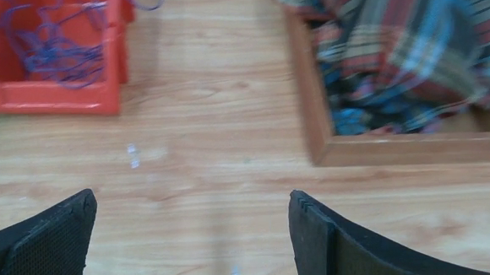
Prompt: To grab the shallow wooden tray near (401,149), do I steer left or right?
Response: I'd say right.

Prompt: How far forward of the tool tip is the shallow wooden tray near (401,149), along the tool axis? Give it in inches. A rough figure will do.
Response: 5 inches along the approach axis.

